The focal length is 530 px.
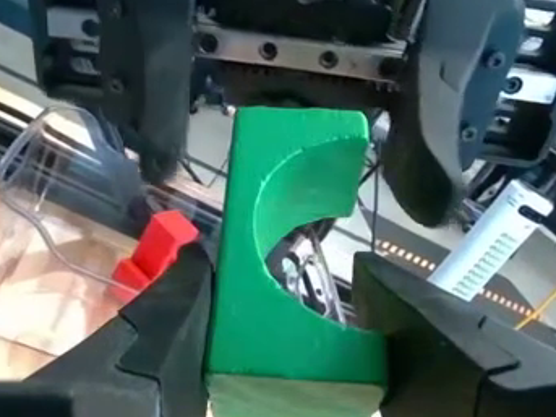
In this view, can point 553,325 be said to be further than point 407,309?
Yes

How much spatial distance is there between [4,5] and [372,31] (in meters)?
0.689

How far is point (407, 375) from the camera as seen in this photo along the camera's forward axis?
0.267 feet

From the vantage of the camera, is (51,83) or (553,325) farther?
(553,325)

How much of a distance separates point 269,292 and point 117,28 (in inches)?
4.09

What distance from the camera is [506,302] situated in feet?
11.218

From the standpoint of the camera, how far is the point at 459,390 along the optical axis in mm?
68

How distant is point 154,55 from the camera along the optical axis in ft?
0.468

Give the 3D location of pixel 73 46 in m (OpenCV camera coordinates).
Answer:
(-0.070, -0.056, 0.174)

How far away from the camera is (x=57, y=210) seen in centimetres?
47.6

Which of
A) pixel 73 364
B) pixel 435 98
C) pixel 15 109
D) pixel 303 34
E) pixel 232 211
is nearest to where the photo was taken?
pixel 73 364

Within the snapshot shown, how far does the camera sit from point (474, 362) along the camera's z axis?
0.065 m

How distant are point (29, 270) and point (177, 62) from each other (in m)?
0.317

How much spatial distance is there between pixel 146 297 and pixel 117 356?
1.8 centimetres

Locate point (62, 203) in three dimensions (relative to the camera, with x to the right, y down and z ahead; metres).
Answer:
(-0.203, -0.004, 0.482)

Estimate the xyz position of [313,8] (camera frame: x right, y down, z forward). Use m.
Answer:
(0.012, -0.066, 0.173)

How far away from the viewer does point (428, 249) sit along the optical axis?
3.707m

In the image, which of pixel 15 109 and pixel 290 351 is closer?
pixel 290 351

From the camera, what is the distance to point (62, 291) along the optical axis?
0.401m

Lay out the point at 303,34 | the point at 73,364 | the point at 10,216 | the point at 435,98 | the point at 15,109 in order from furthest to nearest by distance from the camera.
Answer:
the point at 15,109 → the point at 10,216 → the point at 303,34 → the point at 435,98 → the point at 73,364

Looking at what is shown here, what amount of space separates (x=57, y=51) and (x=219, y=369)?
0.138 metres

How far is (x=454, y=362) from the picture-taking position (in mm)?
68

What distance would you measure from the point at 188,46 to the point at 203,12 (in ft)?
0.124
